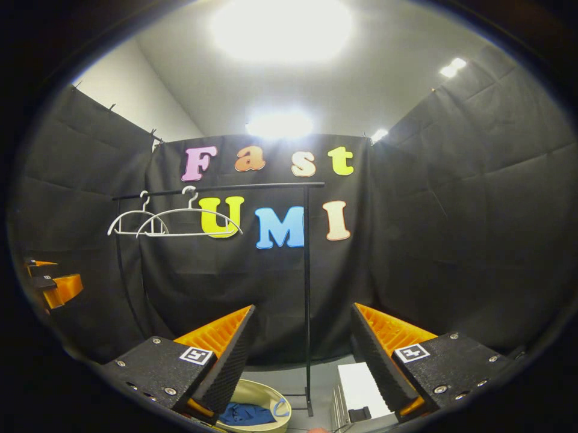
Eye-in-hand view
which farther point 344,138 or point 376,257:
Point 344,138
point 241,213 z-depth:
124.6 centimetres
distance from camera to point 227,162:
134.3 centimetres
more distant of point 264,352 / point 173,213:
Point 173,213
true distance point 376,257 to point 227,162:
127.5 centimetres
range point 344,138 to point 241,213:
103.3 centimetres
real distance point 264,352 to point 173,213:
123.1 centimetres
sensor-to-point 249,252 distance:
116.4 centimetres
